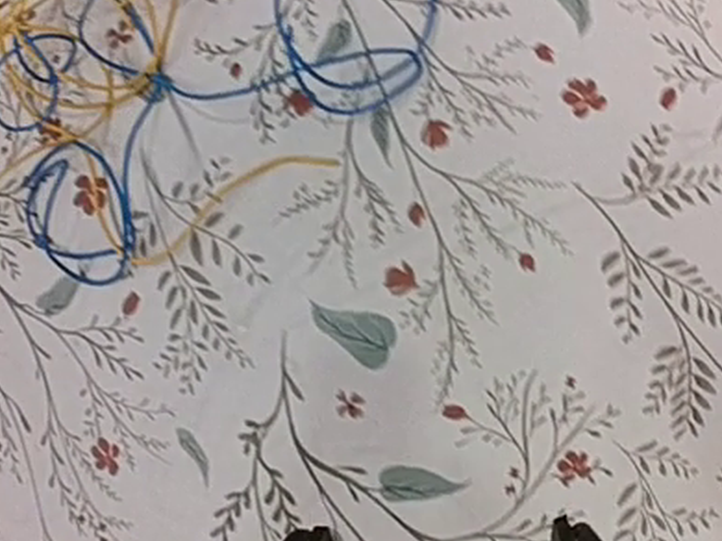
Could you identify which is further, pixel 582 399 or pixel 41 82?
pixel 41 82

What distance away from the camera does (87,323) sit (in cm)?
23.7

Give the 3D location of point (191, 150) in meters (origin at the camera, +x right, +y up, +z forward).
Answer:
(-0.067, 0.046, 0.238)

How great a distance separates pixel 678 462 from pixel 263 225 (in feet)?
0.607

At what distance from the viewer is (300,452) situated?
9.01 inches

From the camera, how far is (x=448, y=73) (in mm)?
233

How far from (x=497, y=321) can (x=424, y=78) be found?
0.314 feet

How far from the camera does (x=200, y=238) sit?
236 millimetres

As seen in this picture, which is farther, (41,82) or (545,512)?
(41,82)

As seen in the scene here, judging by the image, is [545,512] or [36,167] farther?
[36,167]

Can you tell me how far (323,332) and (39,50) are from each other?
177mm

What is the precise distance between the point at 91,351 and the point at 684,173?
245 millimetres

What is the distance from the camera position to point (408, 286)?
0.752 ft

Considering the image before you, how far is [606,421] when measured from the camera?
0.221 metres

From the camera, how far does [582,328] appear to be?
0.735 ft

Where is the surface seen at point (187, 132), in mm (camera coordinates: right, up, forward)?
(-69, 53, 239)

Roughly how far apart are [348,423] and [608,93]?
161mm

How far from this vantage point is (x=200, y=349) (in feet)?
0.766

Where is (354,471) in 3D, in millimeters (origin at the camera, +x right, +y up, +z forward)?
(-3, -74, 227)

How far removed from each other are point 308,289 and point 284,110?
0.069 metres

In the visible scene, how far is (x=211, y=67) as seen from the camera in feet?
0.786
